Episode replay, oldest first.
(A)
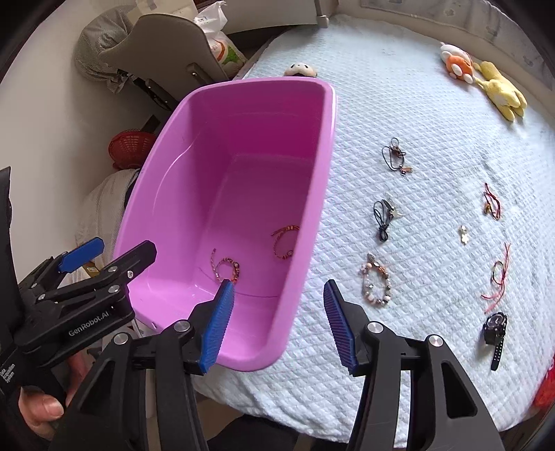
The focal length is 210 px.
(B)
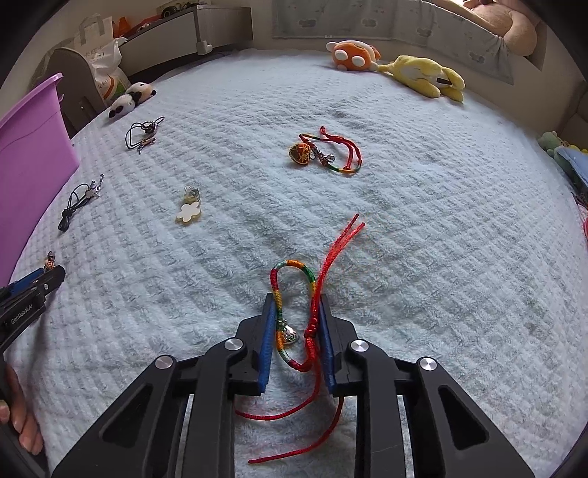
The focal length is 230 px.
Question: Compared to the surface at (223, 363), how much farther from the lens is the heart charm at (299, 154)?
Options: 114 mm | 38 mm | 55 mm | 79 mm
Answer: 114 mm

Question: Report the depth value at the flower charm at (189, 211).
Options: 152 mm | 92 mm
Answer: 152 mm

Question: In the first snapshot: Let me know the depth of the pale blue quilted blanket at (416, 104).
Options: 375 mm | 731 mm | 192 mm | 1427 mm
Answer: 375 mm

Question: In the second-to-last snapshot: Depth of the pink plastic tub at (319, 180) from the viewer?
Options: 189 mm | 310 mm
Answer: 189 mm

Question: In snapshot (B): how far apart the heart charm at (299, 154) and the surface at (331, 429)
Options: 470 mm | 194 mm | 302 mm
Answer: 194 mm

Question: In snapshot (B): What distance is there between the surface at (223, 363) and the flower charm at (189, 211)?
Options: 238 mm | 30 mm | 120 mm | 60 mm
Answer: 120 mm

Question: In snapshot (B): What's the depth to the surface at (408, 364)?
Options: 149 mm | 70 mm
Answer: 70 mm

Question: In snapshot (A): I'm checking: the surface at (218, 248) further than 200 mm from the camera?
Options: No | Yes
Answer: Yes

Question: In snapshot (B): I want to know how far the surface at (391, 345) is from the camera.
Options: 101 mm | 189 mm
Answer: 101 mm

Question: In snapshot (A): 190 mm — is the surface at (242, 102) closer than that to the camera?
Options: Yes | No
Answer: No

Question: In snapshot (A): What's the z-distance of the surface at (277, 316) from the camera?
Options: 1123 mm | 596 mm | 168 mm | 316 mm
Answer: 168 mm

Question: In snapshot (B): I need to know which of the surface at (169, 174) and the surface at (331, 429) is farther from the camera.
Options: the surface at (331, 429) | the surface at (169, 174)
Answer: the surface at (169, 174)

